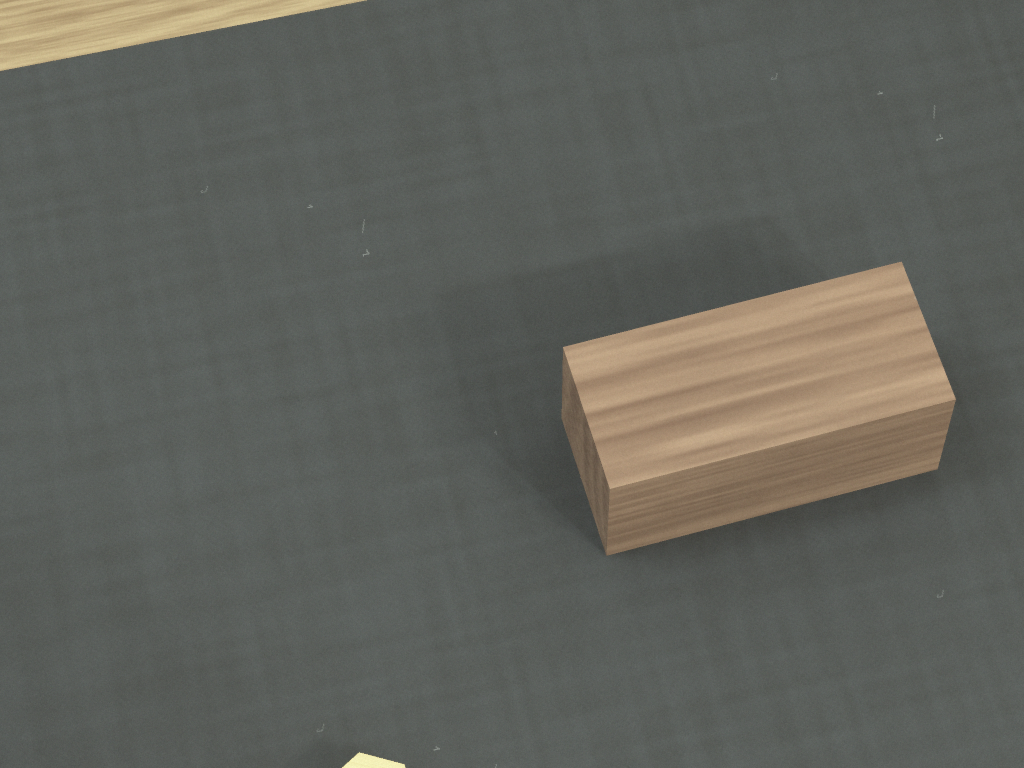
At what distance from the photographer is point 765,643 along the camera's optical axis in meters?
0.757

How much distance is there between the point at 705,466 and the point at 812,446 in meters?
0.027

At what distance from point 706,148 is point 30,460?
19.4 centimetres

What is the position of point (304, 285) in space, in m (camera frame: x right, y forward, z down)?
(-0.053, 0.803, -0.025)

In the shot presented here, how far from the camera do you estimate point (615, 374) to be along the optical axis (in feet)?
2.455

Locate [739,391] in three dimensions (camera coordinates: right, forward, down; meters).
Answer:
(0.054, 0.746, 0.002)

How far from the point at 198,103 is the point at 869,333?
0.196 meters

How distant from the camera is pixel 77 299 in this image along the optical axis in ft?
2.631

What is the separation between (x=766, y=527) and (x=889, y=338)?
0.188ft

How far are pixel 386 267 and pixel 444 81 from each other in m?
0.059

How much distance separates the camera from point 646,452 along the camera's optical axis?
0.738 m

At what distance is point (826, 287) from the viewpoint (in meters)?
0.759

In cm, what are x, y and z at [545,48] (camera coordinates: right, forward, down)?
(0.9, 83.7, -9.0)

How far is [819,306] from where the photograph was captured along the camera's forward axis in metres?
0.757

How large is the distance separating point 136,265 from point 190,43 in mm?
69

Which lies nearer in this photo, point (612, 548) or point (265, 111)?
point (612, 548)

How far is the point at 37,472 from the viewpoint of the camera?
779mm

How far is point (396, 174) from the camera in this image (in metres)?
0.819

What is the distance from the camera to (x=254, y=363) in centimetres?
79.3

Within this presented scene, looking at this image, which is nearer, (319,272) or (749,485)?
(749,485)

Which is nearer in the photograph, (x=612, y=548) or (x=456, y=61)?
(x=612, y=548)
